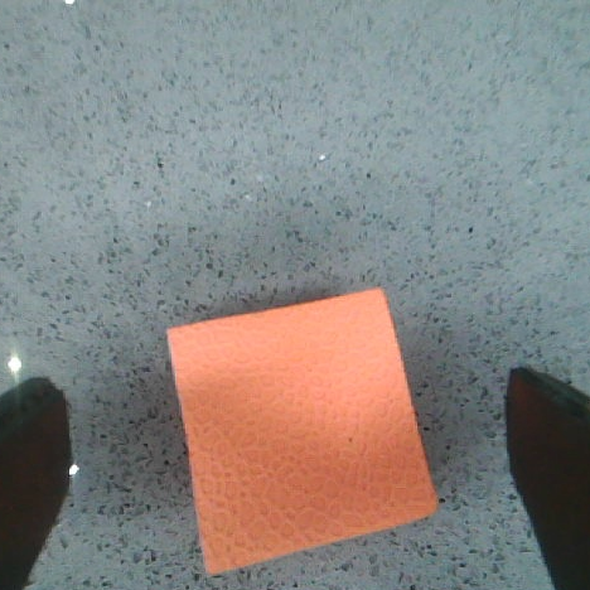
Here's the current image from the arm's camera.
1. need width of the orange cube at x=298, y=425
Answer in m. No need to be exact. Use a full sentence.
The real-world width of the orange cube at x=298, y=425 is close to 0.06 metres.
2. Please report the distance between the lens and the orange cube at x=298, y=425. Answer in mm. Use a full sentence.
The orange cube at x=298, y=425 is at a depth of 154 millimetres.
